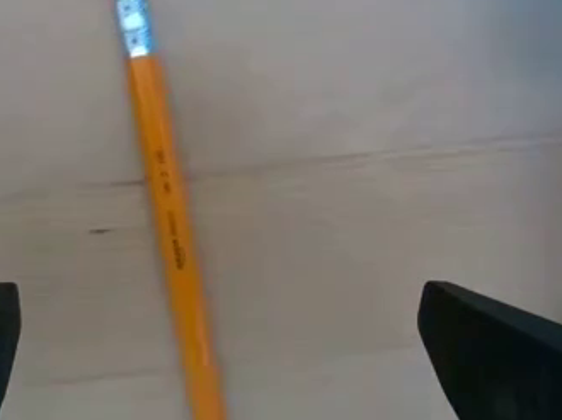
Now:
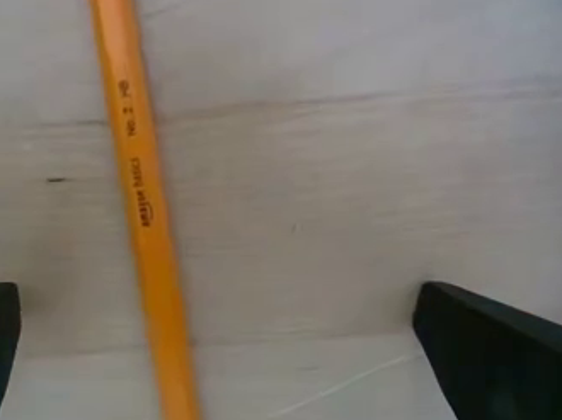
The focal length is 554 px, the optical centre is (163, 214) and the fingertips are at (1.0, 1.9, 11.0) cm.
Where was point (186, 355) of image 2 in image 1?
[214, 373]
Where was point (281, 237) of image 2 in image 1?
[292, 272]
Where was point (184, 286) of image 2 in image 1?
[211, 316]
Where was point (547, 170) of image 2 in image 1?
[502, 211]
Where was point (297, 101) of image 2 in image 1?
[300, 160]
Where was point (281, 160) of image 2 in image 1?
[290, 209]
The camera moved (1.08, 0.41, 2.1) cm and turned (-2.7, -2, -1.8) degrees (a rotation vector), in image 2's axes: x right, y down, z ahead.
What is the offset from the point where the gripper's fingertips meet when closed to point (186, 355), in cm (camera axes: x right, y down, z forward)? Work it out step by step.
Same point in image 1: (214, 373)
Lens distortion: small
With the camera's turn undone = (214, 373) rotated by (2.7, 2, 1.8) degrees = (228, 347)
Shift in x = 228 - 186 = 42 px
Pixels from centre = 228 - 163 = 65 px
Depth = (focal length * move right - pixels from centre * move ahead) / shift = (554 * 1.08 - 65 * 2.1) / 42 = (598.32 - 136.5) / 42 = 461.82 / 42 = 11.0 cm
Right of the camera = (x - centre x) * depth / focal length = (186 - 163) * 11.0 / 554 = 0.5 cm
Down from the camera = (y - centre y) * depth / focal length = (355 - 214) * 11.0 / 554 = 2.8 cm
From the fingertips = (right, down, depth) - fingertips = (0.5, 2.8, 11.0) - (1.0, 1.9, 11.0) = (-0.5, 0.9, 0.0) cm
Between the fingers? yes
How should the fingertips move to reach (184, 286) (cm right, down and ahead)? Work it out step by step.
Same point in image 1: (211, 316)
Lens distortion: small
With the camera's turn undone = (211, 316) rotated by (2.7, 2, 1.8) degrees = (227, 291)
Shift in x = 227 - 184 = 43 px
Pixels from centre = 227 - 163 = 64 px
Depth = (focal length * move right - pixels from centre * move ahead) / shift = (554 * 1.08 - 64 * 2.1) / 43 = (598.32 - 134.4) / 43 = 463.92 / 43 = 10.8 cm
Right of the camera = (x - centre x) * depth / focal length = (184 - 163) * 10.8 / 554 = 0.4 cm
Down from the camera = (y - centre y) * depth / focal length = (286 - 214) * 10.8 / 554 = 1.4 cm
From the fingertips = (right, down, depth) - fingertips = (0.4, 1.4, 10.8) - (1.0, 1.9, 11.0) = (-0.6, -0.5, -0.2) cm
Between the fingers? yes
